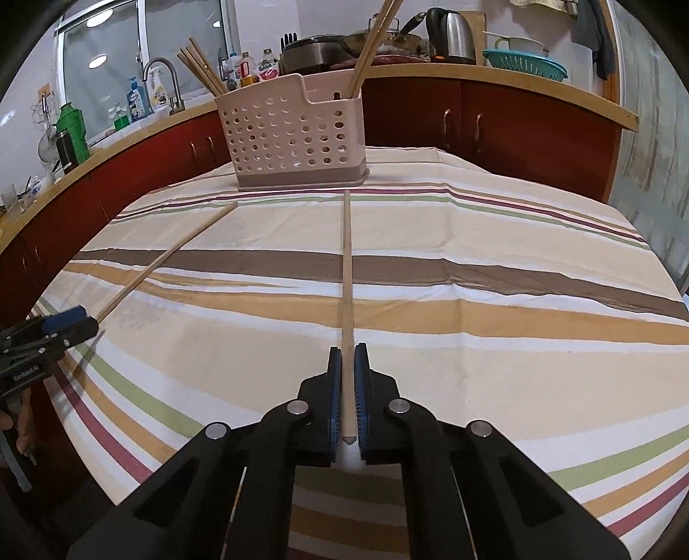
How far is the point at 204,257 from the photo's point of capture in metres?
0.221

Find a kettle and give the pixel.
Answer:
(456, 36)

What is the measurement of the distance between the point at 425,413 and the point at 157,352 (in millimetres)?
170

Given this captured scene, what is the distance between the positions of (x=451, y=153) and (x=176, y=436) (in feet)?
2.343

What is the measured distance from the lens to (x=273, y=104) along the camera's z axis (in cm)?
23.7

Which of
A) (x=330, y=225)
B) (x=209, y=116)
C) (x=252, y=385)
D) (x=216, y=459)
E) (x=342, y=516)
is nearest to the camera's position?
(x=216, y=459)

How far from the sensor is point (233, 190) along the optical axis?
35.0cm

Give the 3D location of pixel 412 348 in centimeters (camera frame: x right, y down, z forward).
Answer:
(3.4, 3.0, 13.1)

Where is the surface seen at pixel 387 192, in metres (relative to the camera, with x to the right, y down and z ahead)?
(0.045, -0.107, 0.271)

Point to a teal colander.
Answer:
[525,64]

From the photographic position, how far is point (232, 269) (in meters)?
0.199

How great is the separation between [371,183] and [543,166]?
442mm

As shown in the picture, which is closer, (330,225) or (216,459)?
(216,459)

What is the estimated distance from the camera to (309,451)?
6.1 cm

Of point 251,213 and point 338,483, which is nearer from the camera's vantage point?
point 338,483

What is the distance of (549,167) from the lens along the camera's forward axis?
0.399 meters

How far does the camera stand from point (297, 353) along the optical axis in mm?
138

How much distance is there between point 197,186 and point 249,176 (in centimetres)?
17.7

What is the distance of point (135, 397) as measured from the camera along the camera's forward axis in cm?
11.8
